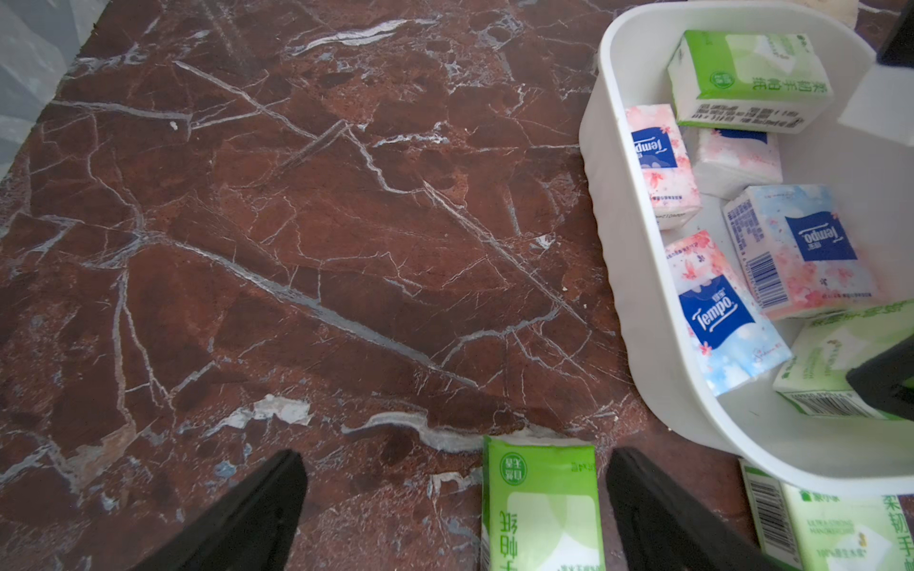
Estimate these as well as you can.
Which side of the green pack seen at 820,532 do I put my fingers on to slide it farther from the gripper, right or left, in the camera view?
[A] right
[B] left
Answer: [B] left
If the pink tissue pack seen at 664,163 tows the green pack seen at 820,532 behind it, which way is the pair heading in the image, left or right?
[A] right
[B] left
Answer: [B] left
Does dragging the pink tissue pack seen at 664,163 rightward take it away from the middle of the image?
[A] no
[B] yes
Answer: [B] yes
